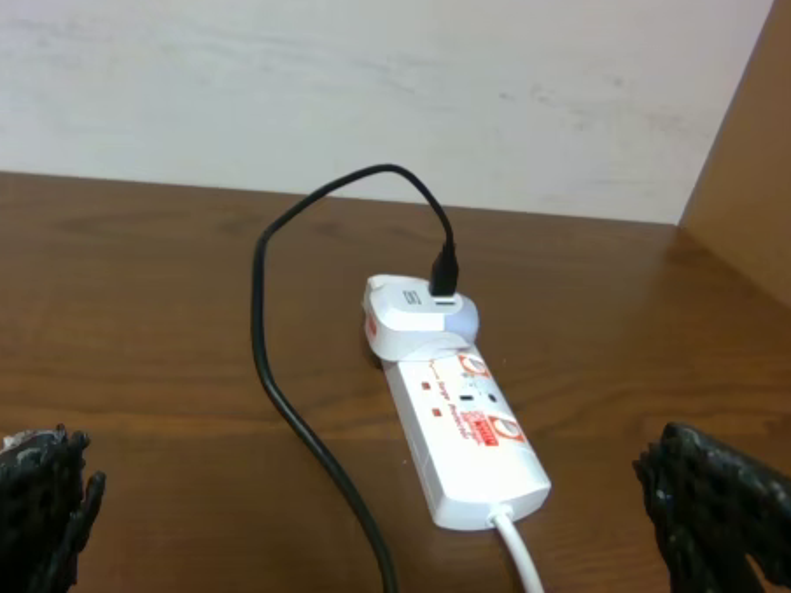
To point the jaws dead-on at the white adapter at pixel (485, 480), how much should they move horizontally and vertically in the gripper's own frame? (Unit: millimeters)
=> Right: 65 mm, then down: 140 mm.
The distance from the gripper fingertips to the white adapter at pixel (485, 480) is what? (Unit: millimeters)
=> 211 mm.
